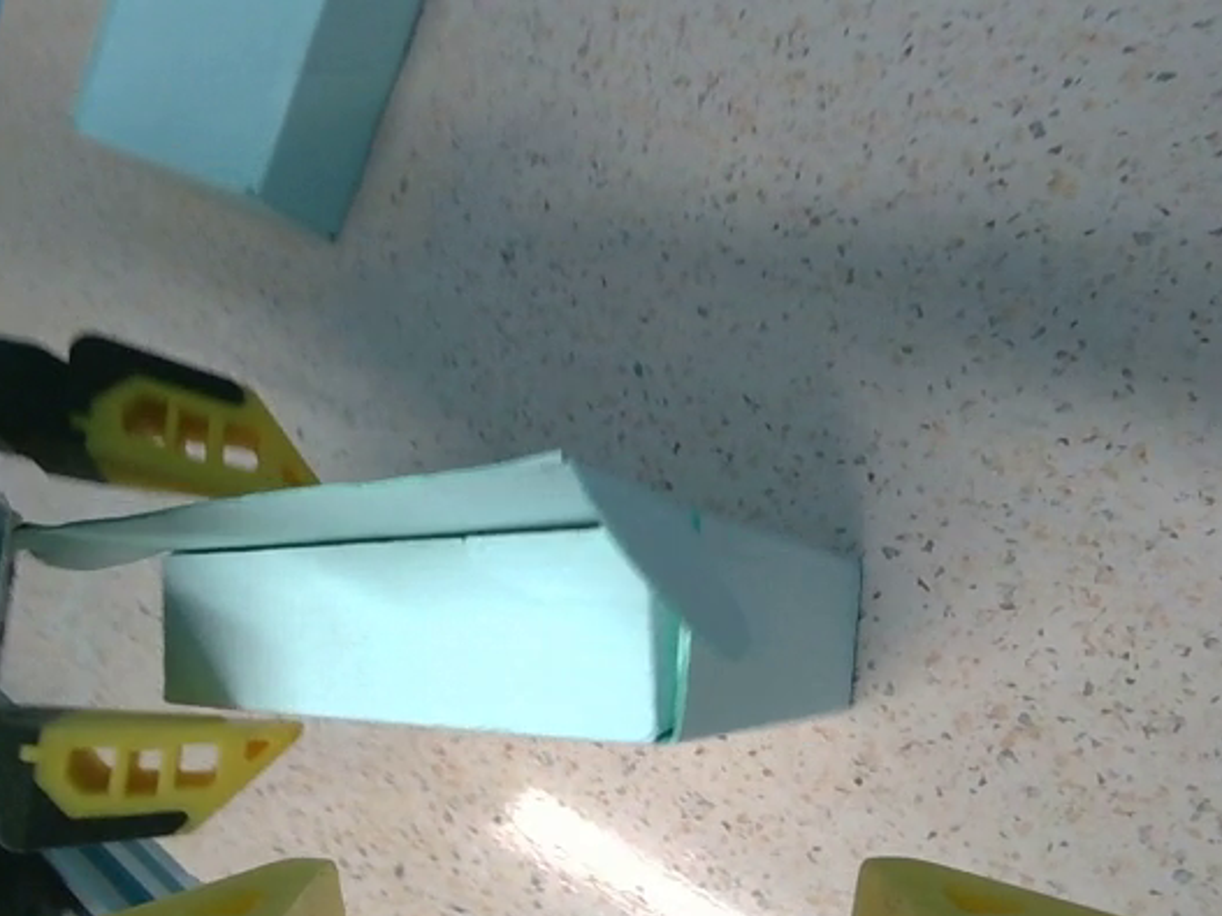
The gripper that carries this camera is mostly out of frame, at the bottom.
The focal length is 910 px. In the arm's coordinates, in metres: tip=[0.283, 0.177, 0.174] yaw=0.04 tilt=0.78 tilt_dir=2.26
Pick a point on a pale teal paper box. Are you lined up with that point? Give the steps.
Pale teal paper box: pixel (258, 98)
Where the gripper would land, going straight down: (927, 772)
Offset right in the picture ≈ -0.212 m
Offset up in the picture ≈ 0.241 m
Picture right, in the arm's axes = (cos(yaw), sin(yaw)) = (cos(0.04), sin(0.04)) = (0.999, 0.040)
Picture up, in the arm's axes = (-sin(yaw), cos(yaw)) = (-0.040, 0.999)
Move = offset right * picture right + offset up * picture up = -0.212 * (0.999, 0.040) + 0.241 * (-0.040, 0.999) = (-0.221, 0.232) m
Goal = tip + move = (0.283, 0.177) + (-0.221, 0.232) = (0.062, 0.409) m
Length of the move = sqrt((-0.221)^2 + 0.232^2) = 0.320 m
Lined up (within 0.02 m)? 0.320 >= 0.02, so no
